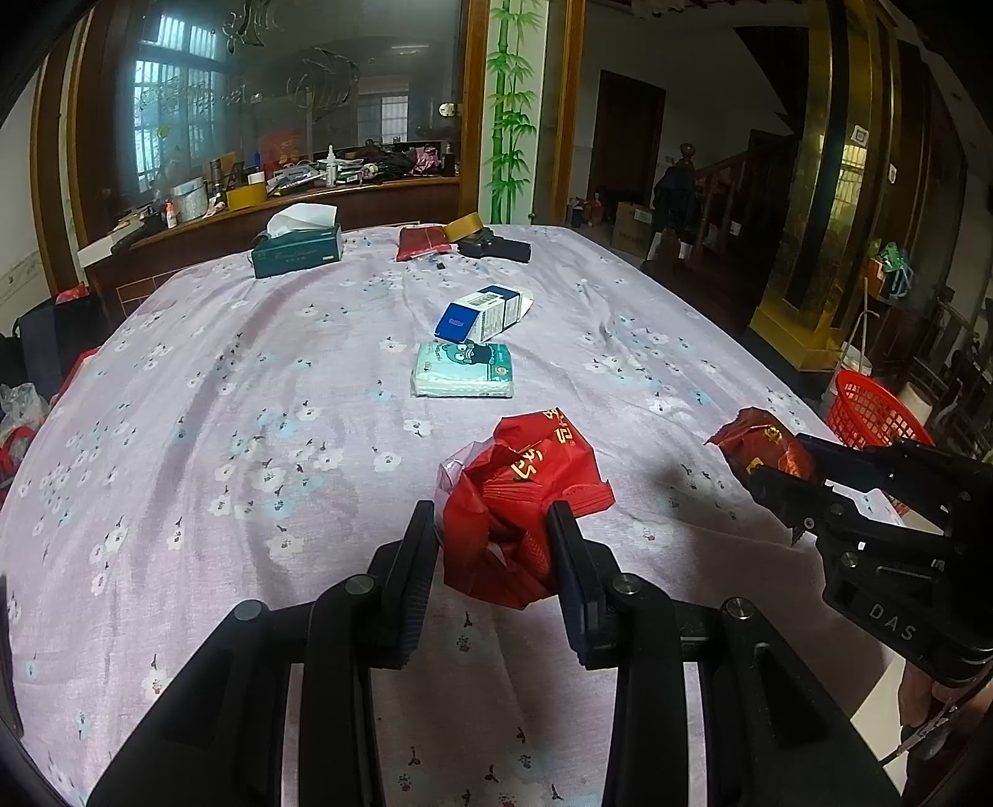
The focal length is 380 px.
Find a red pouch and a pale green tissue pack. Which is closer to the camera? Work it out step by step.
Red pouch: pixel (419, 242), depth ≈ 58.1 cm
Pale green tissue pack: pixel (446, 371), depth ≈ 28.5 cm
Comparison: 28.5 < 58.1
Answer: pale green tissue pack
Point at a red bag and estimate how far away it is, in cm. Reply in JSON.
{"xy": [535, 460], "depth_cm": 13.3}
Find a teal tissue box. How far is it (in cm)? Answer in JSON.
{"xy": [295, 250], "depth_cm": 49.3}
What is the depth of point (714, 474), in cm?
23.8
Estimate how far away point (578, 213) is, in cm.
388.2
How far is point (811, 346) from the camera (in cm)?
145.0
